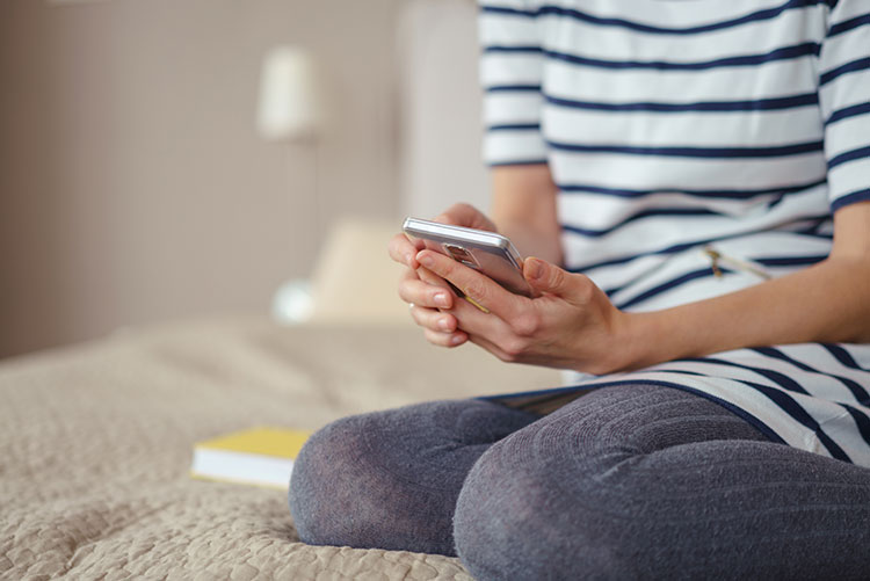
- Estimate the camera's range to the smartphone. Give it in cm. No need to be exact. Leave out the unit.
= 94
